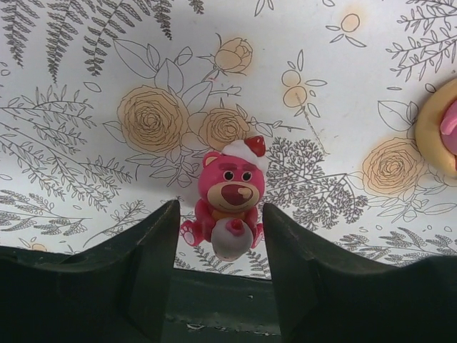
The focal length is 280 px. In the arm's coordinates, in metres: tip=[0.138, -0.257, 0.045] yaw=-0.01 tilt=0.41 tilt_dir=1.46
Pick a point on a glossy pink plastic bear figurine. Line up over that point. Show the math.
Glossy pink plastic bear figurine: pixel (232, 178)
Going straight down, the gripper lands at: (220, 207)
Gap right in the picture ≈ 0.006 m
Gap up in the picture ≈ 0.021 m
Picture right, in the arm's axes = (cos(yaw), sin(yaw)) = (cos(-0.01), sin(-0.01)) = (1.000, -0.010)
Picture up, in the arm's axes = (-sin(yaw), cos(yaw)) = (0.010, 1.000)
Move = gap right · picture right + gap up · picture up = 0.006 · (1.000, -0.010) + 0.021 · (0.010, 1.000) = (0.006, 0.021) m
Goal = tip + move = (0.138, -0.257) + (0.006, 0.021) = (0.144, -0.236) m
Distance to move = √(0.006² + 0.021²) = 0.022 m
Lined up already (within 0.02 m)? 0.022 ≥ 0.02, so no
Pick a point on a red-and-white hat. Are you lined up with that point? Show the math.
Red-and-white hat: pixel (251, 149)
Going straight down, the gripper lands at: (220, 207)
Gap right in the picture ≈ 0.017 m
Gap up in the picture ≈ 0.030 m
Picture right, in the arm's axes = (cos(yaw), sin(yaw)) = (cos(-0.01), sin(-0.01)) = (1.000, -0.010)
Picture up, in the arm's axes = (-sin(yaw), cos(yaw)) = (0.010, 1.000)
Move = gap right · picture right + gap up · picture up = 0.017 · (1.000, -0.010) + 0.030 · (0.010, 1.000) = (0.017, 0.030) m
Goal = tip + move = (0.138, -0.257) + (0.017, 0.030) = (0.155, -0.227) m
Distance to move = √(0.017² + 0.030²) = 0.034 m
Lined up (within 0.02 m)? 0.034 ≥ 0.02, so no
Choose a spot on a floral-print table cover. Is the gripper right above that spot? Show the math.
Floral-print table cover: pixel (121, 89)
Going straight down, the gripper lands at: (220, 207)
Gap right in the picture ≈ -0.053 m
Gap up in the picture ≈ 0.056 m
Picture right, in the arm's axes = (cos(yaw), sin(yaw)) = (cos(-0.01), sin(-0.01)) = (1.000, -0.010)
Picture up, in the arm's axes = (-sin(yaw), cos(yaw)) = (0.010, 1.000)
Move = gap right · picture right + gap up · picture up = -0.053 · (1.000, -0.010) + 0.056 · (0.010, 1.000) = (-0.052, 0.057) m
Goal = tip + move = (0.138, -0.257) + (-0.052, 0.057) = (0.086, -0.200) m
Distance to move = √((-0.052)² + 0.057²) = 0.077 m
Lined up (within 0.02 m)? 0.077 ≥ 0.02, so no
